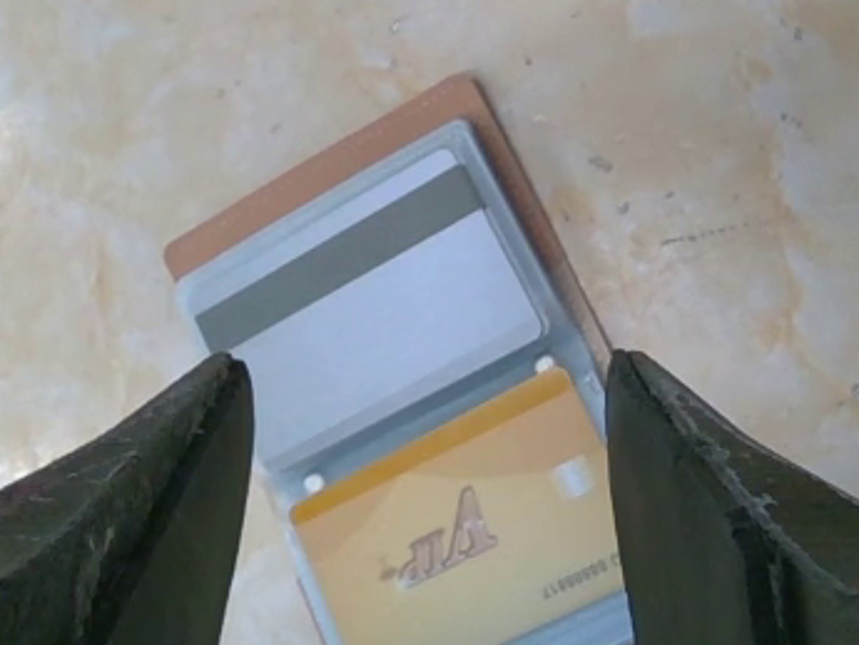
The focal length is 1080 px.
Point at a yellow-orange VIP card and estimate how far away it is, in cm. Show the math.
Pixel: (459, 539)
Edges: (419, 438), (518, 637)
Size in the image = sqrt((518 - 419)^2 + (637 - 438)^2) = 222 px
Actual size: about 5.4 cm
Depth = focal length * actual size / size in the image = 1080 * 5.4 / 222 = 26.3 cm
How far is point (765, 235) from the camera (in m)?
0.26
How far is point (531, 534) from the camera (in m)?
0.26
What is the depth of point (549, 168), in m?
0.28
